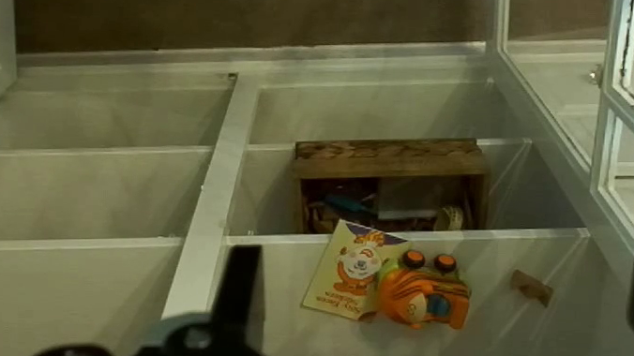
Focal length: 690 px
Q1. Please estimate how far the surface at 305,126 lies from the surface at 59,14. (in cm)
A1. 56.2

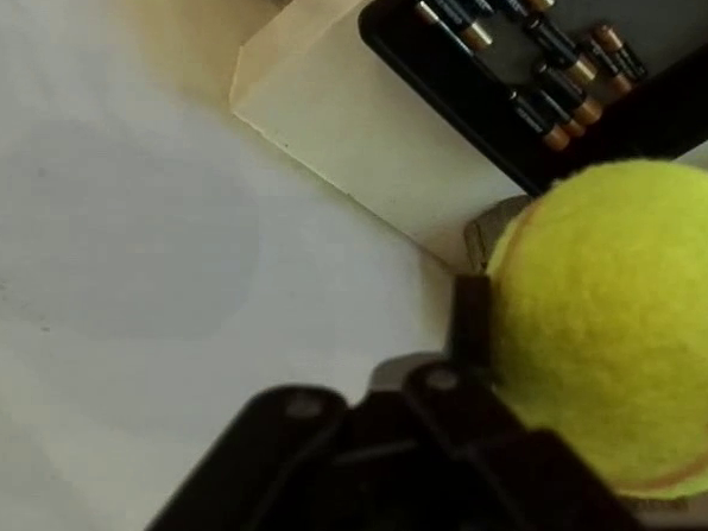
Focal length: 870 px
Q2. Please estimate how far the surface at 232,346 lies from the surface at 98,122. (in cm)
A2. 11.5

